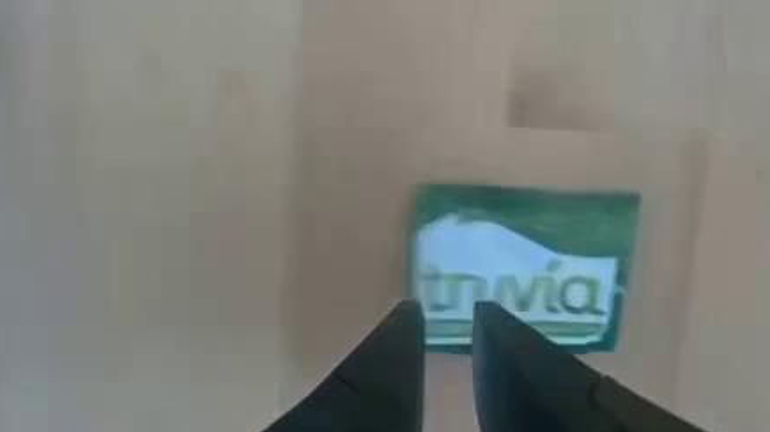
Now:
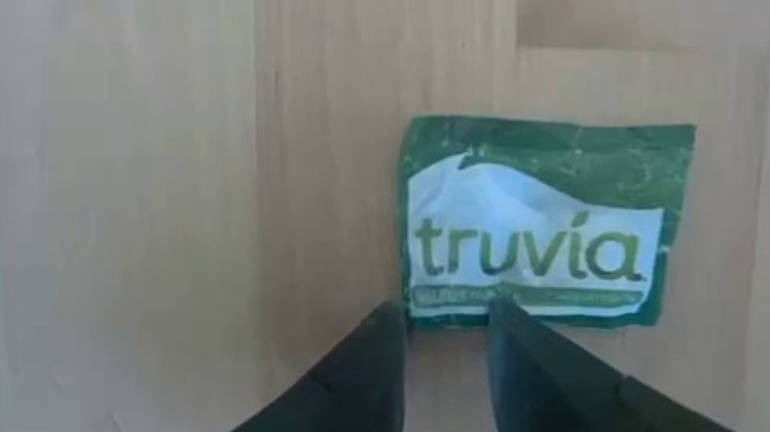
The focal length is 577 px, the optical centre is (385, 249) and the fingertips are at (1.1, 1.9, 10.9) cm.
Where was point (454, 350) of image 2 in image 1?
[452, 369]
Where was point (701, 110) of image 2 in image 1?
[650, 180]
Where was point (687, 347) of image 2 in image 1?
[641, 367]
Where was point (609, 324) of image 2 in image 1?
[577, 351]
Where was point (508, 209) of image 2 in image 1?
[497, 258]
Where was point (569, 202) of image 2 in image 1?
[544, 252]
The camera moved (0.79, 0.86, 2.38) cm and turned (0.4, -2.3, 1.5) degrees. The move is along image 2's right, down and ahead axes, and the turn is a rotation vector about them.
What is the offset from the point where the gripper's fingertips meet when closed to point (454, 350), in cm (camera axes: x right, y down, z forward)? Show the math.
Match in image 1: (452, 369)
Lens distortion: small
Corrected for the turn = (452, 369) rotated by (-0.4, 2.3, -1.5) degrees = (479, 372)
Parallax in x = 479 - 454 = 25 px
Pixels from centre = 479 - 385 = 94 px
Depth = (focal length · move right - pixels from centre · move ahead) / parallax = (577 · 0.79 - 94 · 2.38) / 25 = (455.83 - 223.72) / 25 = 232.11 / 25 = 9.3 cm
Right of the camera = (x - centre x) · depth / focal length = (454 - 385) · 9.3 / 577 = 1.1 cm
Down from the camera = (y - centre y) · depth / focal length = (350 - 249) · 9.3 / 577 = 1.6 cm
From the fingertips = (right, down, depth) - fingertips = (1.1, 1.6, 9.3) - (1.1, 1.9, 10.9) = (0.0, -0.3, -1.6) cm
Between the fingers? yes
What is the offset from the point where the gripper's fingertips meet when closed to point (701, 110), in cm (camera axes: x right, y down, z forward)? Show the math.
Match in image 1: (650, 180)
Lens distortion: small
Corrected for the turn = (650, 180) rotated by (-0.4, 2.3, -1.5) degrees = (676, 175)
Parallax in y = 175 - 110 = 65 px
Pixels from centre = 175 - 249 = -74 px
Depth = (focal length · move down - pixels from centre · move ahead) / parallax = (577 · 0.86 - (-74) · 2.38) / 65 = (496.22 - (-176.12)) / 65 = 672.34 / 65 = 10.3 cm
Right of the camera = (x - centre x) · depth / focal length = (701 - 385) · 10.3 / 577 = 5.6 cm
Down from the camera = (y - centre y) · depth / focal length = (110 - 249) · 10.3 / 577 = -2.5 cm
From the fingertips = (right, down, depth) - fingertips = (5.6, -2.5, 10.3) - (1.1, 1.9, 10.9) = (4.5, -4.4, -0.6) cm
Between the fingers? no
